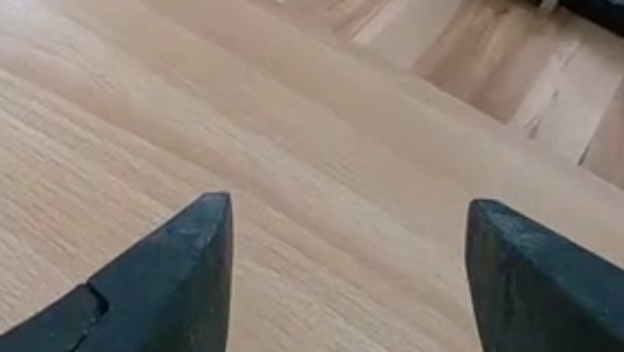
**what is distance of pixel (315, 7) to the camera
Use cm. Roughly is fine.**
57 centimetres

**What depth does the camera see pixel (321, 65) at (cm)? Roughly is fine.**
33 centimetres

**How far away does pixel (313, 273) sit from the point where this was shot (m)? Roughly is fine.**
0.26 metres

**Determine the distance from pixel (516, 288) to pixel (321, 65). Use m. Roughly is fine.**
0.24 metres

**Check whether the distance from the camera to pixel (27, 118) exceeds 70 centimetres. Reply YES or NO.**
NO

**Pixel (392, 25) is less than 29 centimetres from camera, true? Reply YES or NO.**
NO

